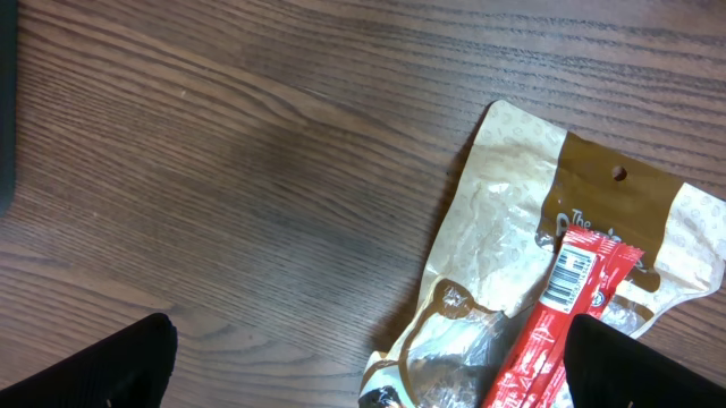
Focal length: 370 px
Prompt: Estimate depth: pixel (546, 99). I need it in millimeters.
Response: Around 191 millimeters.

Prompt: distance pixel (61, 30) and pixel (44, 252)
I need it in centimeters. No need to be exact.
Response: 15 centimeters or so.

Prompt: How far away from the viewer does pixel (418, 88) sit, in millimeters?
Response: Depth: 196 millimeters.

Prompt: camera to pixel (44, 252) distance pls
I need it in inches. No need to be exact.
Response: It's about 10 inches away.

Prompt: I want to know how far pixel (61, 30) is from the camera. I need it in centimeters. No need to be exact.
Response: It's roughly 21 centimeters from the lens.

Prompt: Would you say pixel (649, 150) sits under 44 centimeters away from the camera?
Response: yes

